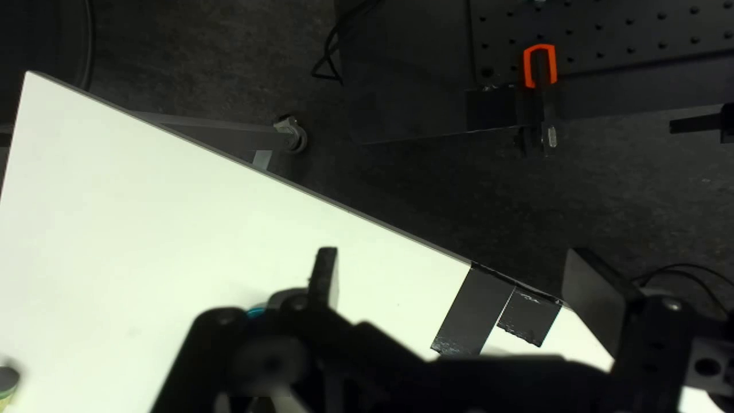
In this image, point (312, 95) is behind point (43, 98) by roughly 0.81 metres.
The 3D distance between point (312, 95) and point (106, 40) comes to 0.83 metres.
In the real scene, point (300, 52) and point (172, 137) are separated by 0.94 metres, point to point.
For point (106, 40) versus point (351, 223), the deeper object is point (106, 40).
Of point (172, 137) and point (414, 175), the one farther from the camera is point (414, 175).
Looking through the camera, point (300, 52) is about 1.36 metres away.
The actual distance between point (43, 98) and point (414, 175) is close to 0.94 metres.
